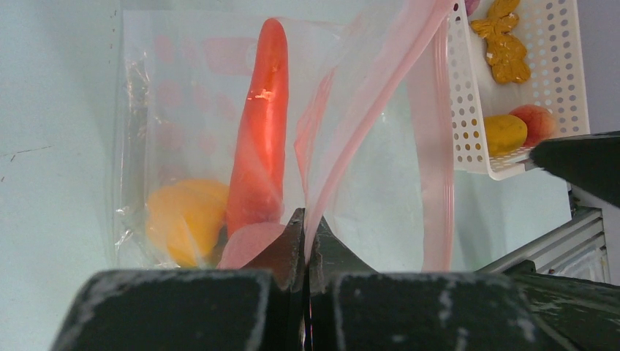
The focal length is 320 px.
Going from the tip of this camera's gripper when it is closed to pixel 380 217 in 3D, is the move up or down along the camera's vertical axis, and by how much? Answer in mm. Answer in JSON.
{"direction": "down", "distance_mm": 36}

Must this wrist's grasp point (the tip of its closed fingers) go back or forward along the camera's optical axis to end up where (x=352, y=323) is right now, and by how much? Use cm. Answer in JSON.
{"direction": "back", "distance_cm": 11.8}

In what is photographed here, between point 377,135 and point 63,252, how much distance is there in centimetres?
35.7

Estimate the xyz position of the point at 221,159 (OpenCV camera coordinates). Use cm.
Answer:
(-9.6, -1.7, 33.5)

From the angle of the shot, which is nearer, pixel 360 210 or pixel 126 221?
pixel 126 221

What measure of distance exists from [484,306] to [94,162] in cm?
34.1

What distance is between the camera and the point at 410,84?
0.424 metres

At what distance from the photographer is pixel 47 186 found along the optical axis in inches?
10.93

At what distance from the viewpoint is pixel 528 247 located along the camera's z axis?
1.711ft

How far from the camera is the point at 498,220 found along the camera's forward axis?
0.496m

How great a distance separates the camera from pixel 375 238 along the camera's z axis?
16.19 inches

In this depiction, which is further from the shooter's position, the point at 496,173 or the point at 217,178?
the point at 496,173

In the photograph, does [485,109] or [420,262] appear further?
[485,109]

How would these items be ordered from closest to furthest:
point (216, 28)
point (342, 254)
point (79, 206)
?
1. point (342, 254)
2. point (79, 206)
3. point (216, 28)

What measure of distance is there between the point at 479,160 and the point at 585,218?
37.4cm

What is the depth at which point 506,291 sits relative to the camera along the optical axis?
0.110 feet

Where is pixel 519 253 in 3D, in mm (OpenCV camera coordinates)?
(340, 127, 512)

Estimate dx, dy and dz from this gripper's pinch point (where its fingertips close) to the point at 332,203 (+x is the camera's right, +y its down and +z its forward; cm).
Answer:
(2.6, 1.5, 23.7)

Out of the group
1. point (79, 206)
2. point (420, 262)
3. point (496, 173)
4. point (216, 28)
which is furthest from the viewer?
point (420, 262)

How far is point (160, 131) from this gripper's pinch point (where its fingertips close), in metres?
0.229

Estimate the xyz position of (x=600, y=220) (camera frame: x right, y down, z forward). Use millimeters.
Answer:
(550, 85, 594)

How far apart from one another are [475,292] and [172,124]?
12.98 inches

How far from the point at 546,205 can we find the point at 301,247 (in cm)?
60.3

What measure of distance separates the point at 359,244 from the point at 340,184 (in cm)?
8.2

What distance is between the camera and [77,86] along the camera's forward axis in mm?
284

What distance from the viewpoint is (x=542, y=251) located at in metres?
0.533

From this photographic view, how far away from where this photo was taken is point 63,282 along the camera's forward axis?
0.285 metres
